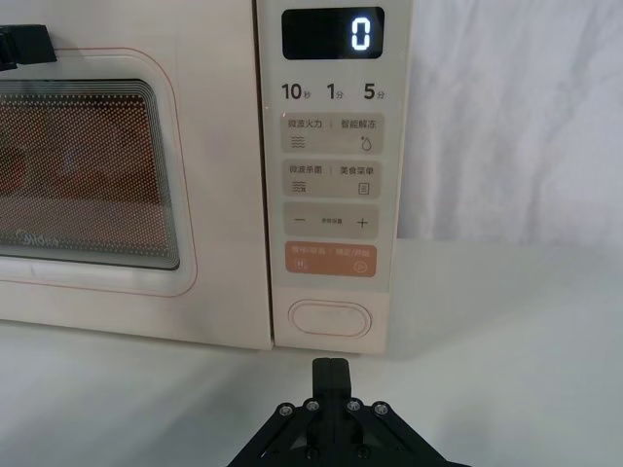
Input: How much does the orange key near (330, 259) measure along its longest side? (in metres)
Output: 0.058 metres
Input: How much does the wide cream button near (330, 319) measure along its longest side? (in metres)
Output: 0.057 metres
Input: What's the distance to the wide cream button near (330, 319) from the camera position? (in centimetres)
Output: 26.6 centimetres
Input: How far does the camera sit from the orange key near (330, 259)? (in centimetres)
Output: 24.7 centimetres
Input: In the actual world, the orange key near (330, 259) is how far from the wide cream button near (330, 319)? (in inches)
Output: 1.9 inches
